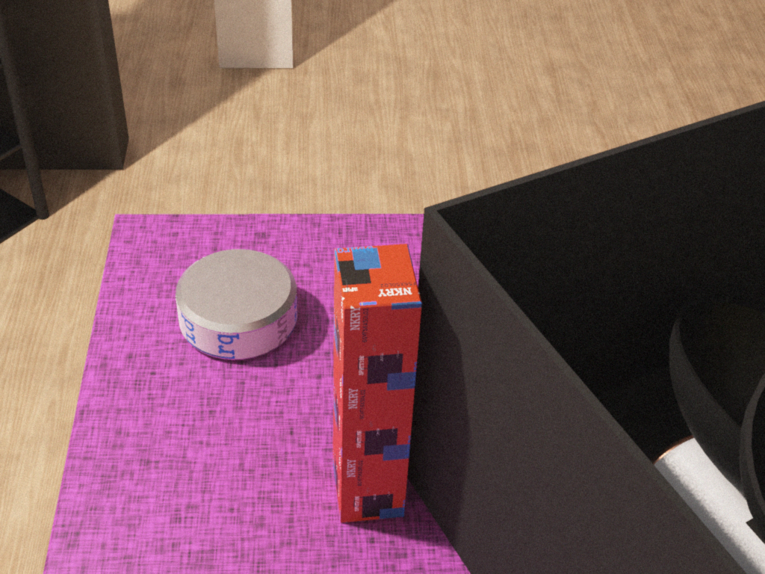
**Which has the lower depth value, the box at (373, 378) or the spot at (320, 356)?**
box at (373, 378)

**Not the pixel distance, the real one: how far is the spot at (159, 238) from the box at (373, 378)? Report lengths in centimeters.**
33.4

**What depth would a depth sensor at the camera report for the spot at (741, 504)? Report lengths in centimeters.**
62.7

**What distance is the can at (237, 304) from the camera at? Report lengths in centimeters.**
77.5

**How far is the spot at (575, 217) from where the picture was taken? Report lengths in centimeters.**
62.7

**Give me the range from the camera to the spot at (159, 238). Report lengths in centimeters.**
87.4

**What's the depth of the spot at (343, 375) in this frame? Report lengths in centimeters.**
59.5

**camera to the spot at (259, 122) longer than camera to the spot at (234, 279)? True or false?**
True.

